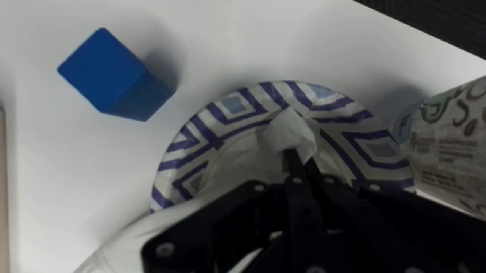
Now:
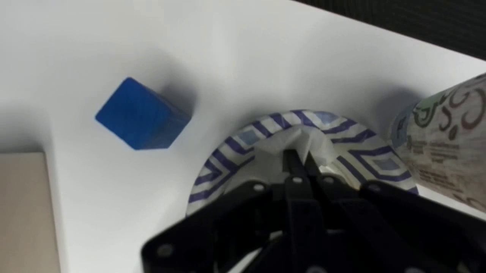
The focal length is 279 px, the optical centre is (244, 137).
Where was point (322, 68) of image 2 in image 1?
[324, 52]
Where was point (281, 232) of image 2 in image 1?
on the gripper
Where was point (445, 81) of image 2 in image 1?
[453, 81]
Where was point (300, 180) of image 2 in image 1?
on the gripper
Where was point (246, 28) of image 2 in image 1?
out of view
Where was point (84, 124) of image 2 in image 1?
[53, 85]
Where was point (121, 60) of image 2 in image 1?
[102, 18]
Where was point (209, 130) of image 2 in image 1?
[193, 106]
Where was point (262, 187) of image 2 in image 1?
on the gripper
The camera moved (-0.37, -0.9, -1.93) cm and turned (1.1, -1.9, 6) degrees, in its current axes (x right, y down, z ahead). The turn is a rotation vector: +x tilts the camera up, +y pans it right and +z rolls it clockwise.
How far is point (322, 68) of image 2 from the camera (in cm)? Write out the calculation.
Same point in image 1: (324, 52)
Lens distortion: small
Without the rotation = (324, 52) rotated by (-1.1, 1.9, -6) degrees = (324, 49)
Parallax in y = 49 - 68 = -19 px
Pixels from centre = 49 - 137 = -88 px
Depth = (focal length * move down - pixels from centre * move ahead) / parallax = (279 * (-0.9) - (-88) * (-1.93)) / (-19) = (-251.1 - 169.84) / (-19) = -420.94 / (-19) = 22.2 cm
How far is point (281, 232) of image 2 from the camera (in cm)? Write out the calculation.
Same point in image 1: it moves with the camera, so can't triangulate
Depth ≈ 12.7 cm
